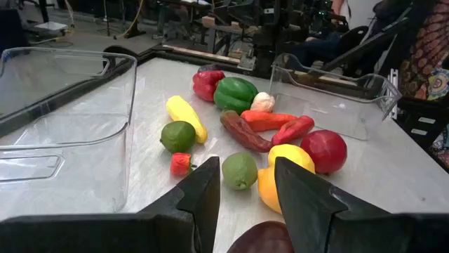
Vertical direction in the photo, the carrot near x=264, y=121 to the small red strawberry near x=181, y=166: down.
The answer for where the round green fruit near x=239, y=167 is vertically in the image relative to the carrot is down.
For the small red strawberry near x=181, y=166 to get to the carrot, it must be dragged across the image to the right.
